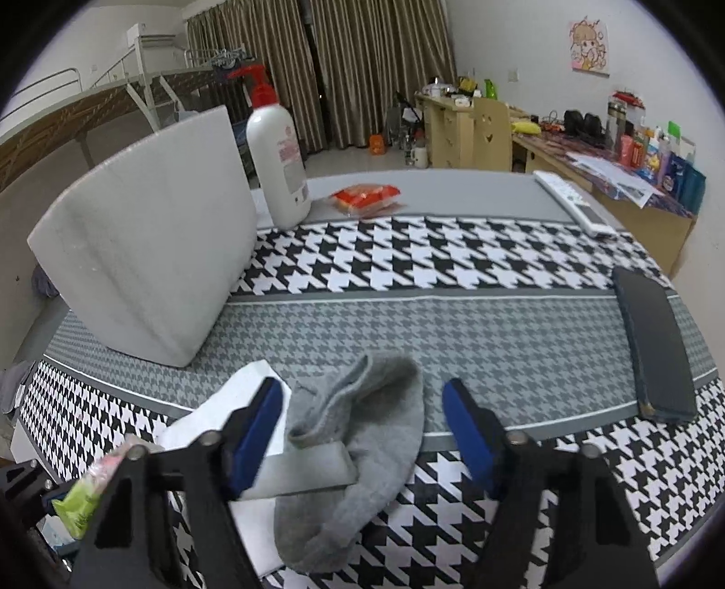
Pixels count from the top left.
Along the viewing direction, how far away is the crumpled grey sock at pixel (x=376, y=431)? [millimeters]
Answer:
134mm
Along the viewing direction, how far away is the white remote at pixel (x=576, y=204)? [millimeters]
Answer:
272mm
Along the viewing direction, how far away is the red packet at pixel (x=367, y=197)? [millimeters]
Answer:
299mm
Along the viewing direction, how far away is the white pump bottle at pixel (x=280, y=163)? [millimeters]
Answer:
263mm
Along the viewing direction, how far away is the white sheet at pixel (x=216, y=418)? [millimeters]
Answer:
147mm
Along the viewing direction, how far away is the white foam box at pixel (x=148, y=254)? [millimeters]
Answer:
141mm
